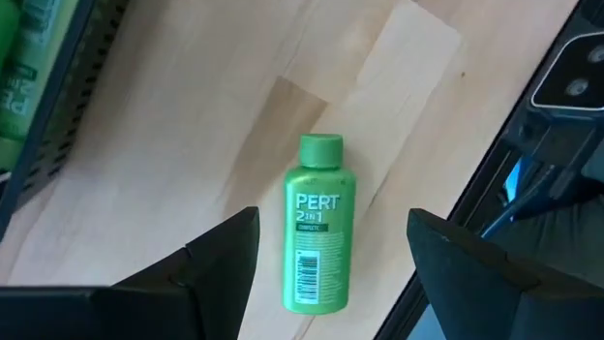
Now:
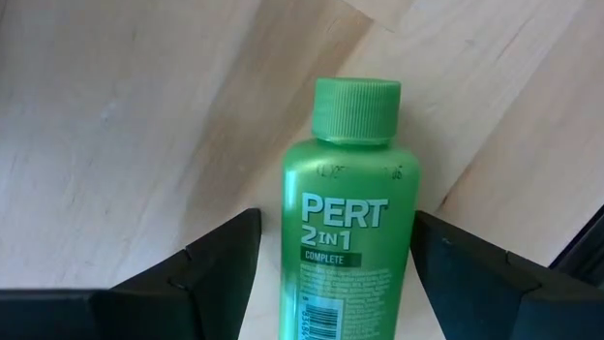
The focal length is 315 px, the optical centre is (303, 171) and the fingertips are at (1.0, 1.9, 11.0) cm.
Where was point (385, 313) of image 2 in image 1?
[343, 258]
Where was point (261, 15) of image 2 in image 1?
[269, 104]
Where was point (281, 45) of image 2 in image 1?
[280, 117]
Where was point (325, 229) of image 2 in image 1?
[309, 212]
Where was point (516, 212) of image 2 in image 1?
[418, 196]
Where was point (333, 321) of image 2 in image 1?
[314, 264]
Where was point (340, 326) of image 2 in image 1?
[318, 267]
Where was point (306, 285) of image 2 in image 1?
[299, 244]
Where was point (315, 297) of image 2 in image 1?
[304, 251]
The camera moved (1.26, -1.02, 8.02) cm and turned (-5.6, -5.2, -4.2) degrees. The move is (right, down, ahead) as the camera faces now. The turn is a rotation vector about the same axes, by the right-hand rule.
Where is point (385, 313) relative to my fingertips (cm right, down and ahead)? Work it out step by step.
In image 1: (343, 258)
Lens distortion: small
With the camera's turn undone = (343, 258) rotated by (5.6, 5.2, 4.2) degrees = (366, 230)
Shift in y = 230 - 313 = -83 px
Pixels from centre = 230 - 171 = 59 px
Depth = (focal length * move down - pixels from centre * move ahead) / shift = (315 * (-1.02) - 59 * 8.02) / (-83) = (-321.3 - 473.18) / (-83) = -794.48 / (-83) = 9.6 cm
Right of the camera = (x - centre x) * depth / focal length = (385 - 303) * 9.6 / 315 = 2.5 cm
Down from the camera = (y - centre y) * depth / focal length = (313 - 171) * 9.6 / 315 = 4.3 cm
From the fingertips = (right, down, depth) - fingertips = (2.5, 4.3, 9.6) - (1.0, 1.9, 11.0) = (1.5, 2.4, -1.4) cm
Between the fingers? no
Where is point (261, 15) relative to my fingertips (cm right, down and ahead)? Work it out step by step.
In image 1: (269, 104)
Lens distortion: small
With the camera's turn undone = (269, 104) rotated by (5.6, 5.2, 4.2) degrees = (303, 70)
Shift in y = 70 - 15 = 55 px
Pixels from centre = 70 - 171 = -101 px
Depth = (focal length * move down - pixels from centre * move ahead) / shift = (315 * (-1.02) - (-101) * 8.02) / 55 = (-321.3 - (-810.02)) / 55 = 488.72 / 55 = 8.9 cm
Right of the camera = (x - centre x) * depth / focal length = (261 - 303) * 8.9 / 315 = -1.2 cm
Down from the camera = (y - centre y) * depth / focal length = (15 - 171) * 8.9 / 315 = -4.4 cm
From the fingertips = (right, down, depth) - fingertips = (-1.2, -4.4, 8.9) - (1.0, 1.9, 11.0) = (-2.2, -6.3, -2.1) cm
Between the fingers? no
